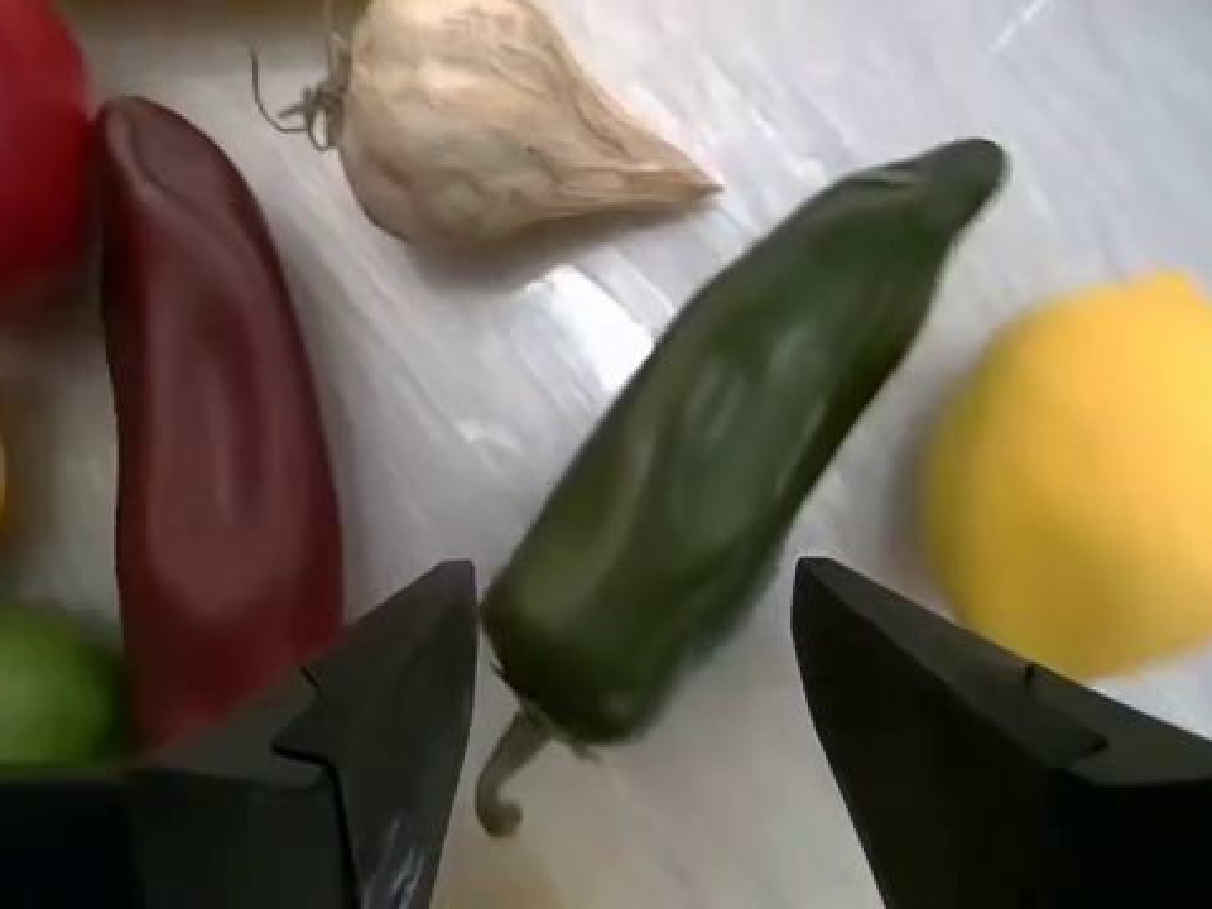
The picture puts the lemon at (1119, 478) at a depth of 123 millimeters.
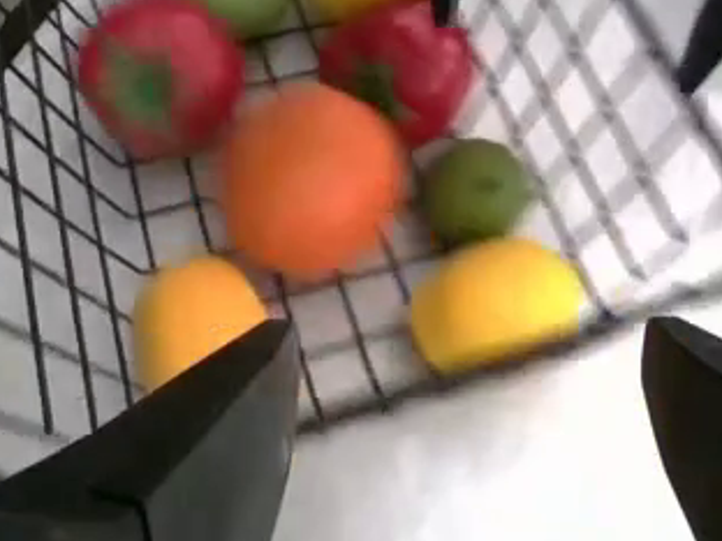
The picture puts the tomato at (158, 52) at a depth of 311 millimeters.
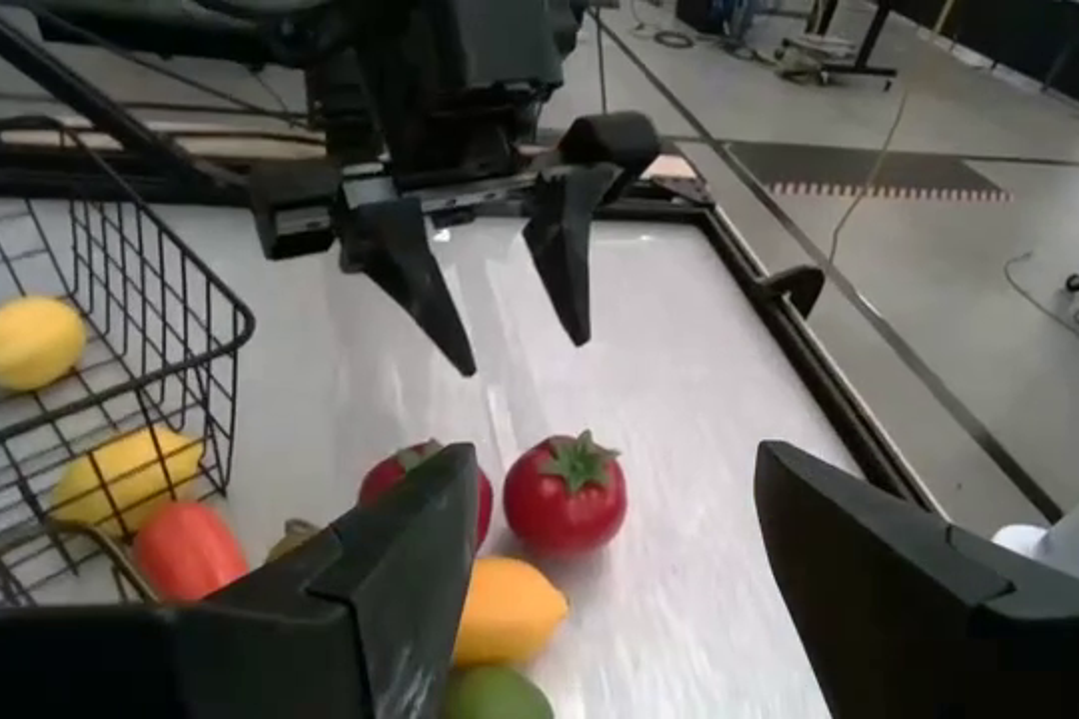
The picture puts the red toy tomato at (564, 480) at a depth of 355 millimeters.
